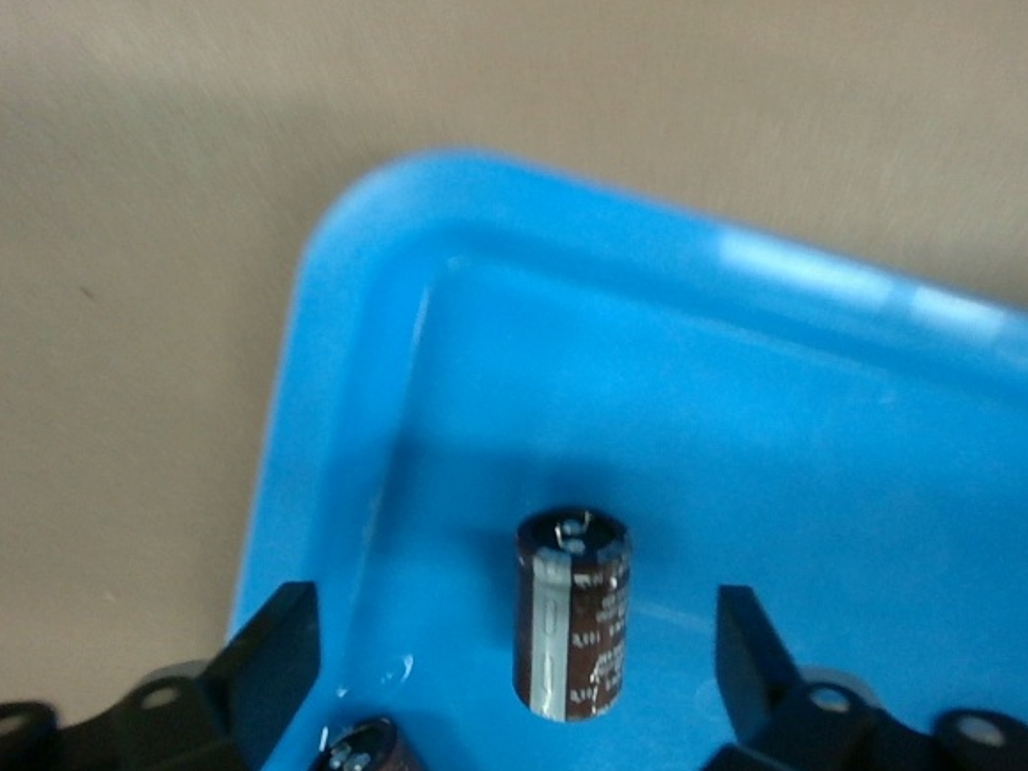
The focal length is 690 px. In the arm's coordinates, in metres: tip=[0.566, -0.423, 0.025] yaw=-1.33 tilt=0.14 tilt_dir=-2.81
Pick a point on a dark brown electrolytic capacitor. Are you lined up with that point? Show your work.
Dark brown electrolytic capacitor: at (371, 754)
Going straight down, the gripper lands at: (518, 607)
Offset right in the image ≈ -0.043 m
Offset up in the image ≈ -0.051 m
Image right, in the arm's axes = (cos(yaw), sin(yaw)) = (cos(-1.33), sin(-1.33)) = (0.238, -0.971)
Image up, in the arm's axes = (-sin(yaw), cos(yaw)) = (0.971, 0.238)
Move = offset right × image right + offset up × image up = -0.043 × (0.238, -0.971) + (-0.051) × (0.971, 0.238) = (-0.060, 0.030) m
New position = tip + move = (0.566, -0.423) + (-0.060, 0.030) = (0.506, -0.393) m
Distance to move = √((-0.060)² + 0.030²) = 0.067 m
Lined up (within 0.02 m)? 0.067 ≥ 0.02, so no
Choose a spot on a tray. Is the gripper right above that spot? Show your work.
Tray: at (864, 443)
Going straight down, the gripper lands at: (518, 607)
Offset right in the image ≈ 0.094 m
Offset up in the image ≈ 0.032 m
Image right, in the arm's axes = (cos(yaw), sin(yaw)) = (cos(-1.33), sin(-1.33)) = (0.238, -0.971)
Image up, in the arm's axes = (-sin(yaw), cos(yaw)) = (0.971, 0.238)
Move = offset right × image right + offset up × image up = 0.094 × (0.238, -0.971) + 0.032 × (0.971, 0.238) = (0.053, -0.084) m
New position = tip + move = (0.566, -0.423) + (0.053, -0.084) = (0.619, -0.507) m
Distance to move = √(0.053² + (-0.084)²) = 0.099 m
Lined up (within 0.02 m)? 0.099 ≥ 0.02, so no
